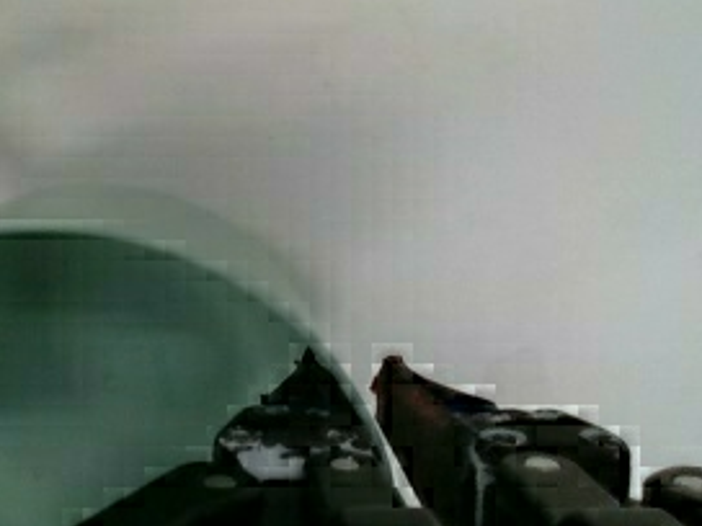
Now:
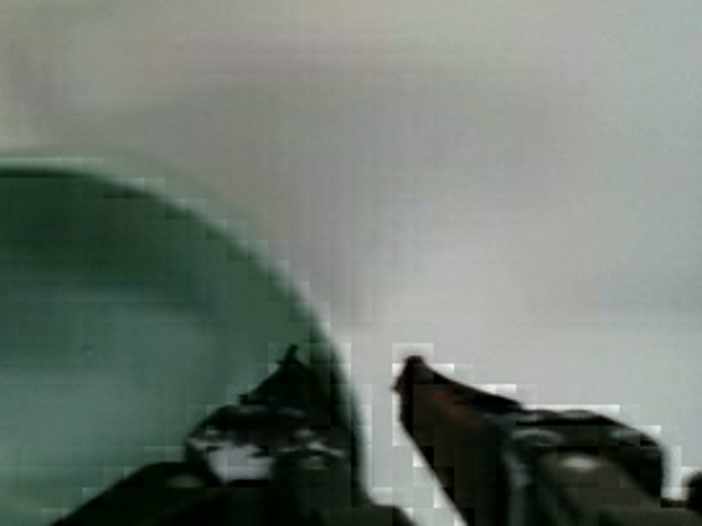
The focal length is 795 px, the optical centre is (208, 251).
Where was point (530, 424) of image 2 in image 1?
on the gripper
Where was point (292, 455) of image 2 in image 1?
on the gripper
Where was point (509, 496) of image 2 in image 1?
on the gripper
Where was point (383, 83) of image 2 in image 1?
out of view
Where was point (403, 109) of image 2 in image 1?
out of view
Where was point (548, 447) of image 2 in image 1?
on the gripper
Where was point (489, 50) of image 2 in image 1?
out of view
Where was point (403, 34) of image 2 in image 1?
out of view
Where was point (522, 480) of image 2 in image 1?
on the gripper
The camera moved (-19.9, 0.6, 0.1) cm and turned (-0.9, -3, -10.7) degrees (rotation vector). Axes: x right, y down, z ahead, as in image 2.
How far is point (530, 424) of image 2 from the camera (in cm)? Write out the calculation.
Match in image 1: it moves with the camera, so can't triangulate
Estimated depth ≈ 13.2 cm
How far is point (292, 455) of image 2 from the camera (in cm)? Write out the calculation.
Match in image 1: it moves with the camera, so can't triangulate
Estimated depth ≈ 11.6 cm
